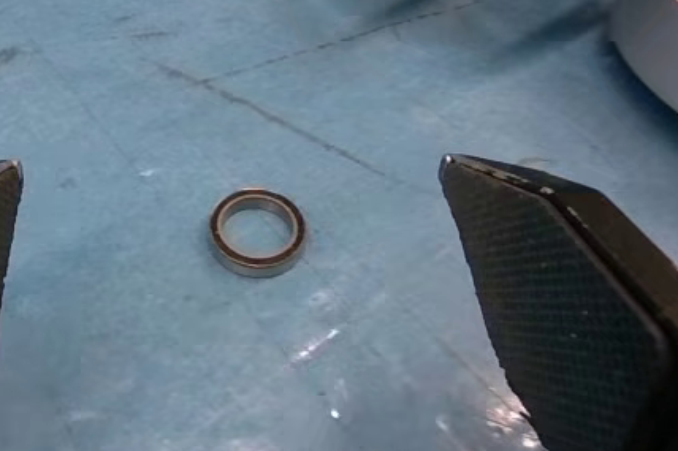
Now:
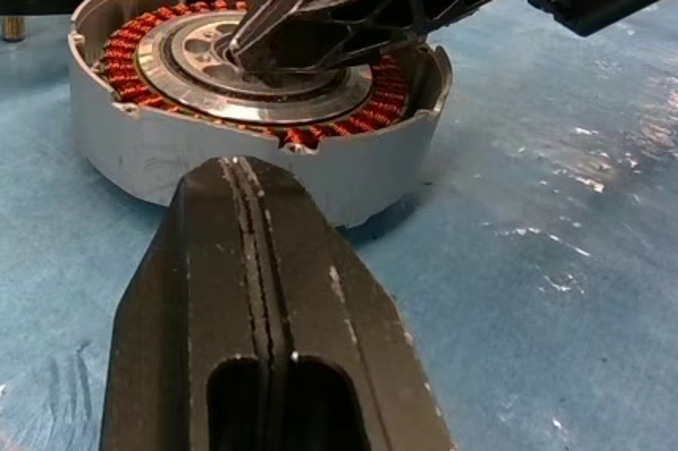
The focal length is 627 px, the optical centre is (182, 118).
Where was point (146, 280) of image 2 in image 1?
on the gripper
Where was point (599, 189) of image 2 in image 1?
out of view
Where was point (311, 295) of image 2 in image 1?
on the gripper
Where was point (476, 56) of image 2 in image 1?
out of view
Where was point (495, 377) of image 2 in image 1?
out of view
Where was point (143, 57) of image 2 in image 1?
out of view
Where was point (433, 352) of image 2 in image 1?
out of view
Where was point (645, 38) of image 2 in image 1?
out of view
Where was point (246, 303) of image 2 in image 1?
on the gripper
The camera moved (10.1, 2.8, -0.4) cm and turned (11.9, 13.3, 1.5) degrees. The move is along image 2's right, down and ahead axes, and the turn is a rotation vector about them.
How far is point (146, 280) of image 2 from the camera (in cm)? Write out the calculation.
In image 1: it moves with the camera, so can't triangulate
Depth by eye ~ 7.0 cm
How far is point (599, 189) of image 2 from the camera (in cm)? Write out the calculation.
In image 1: out of view, so can't triangulate
Depth by eye ~ 17.9 cm
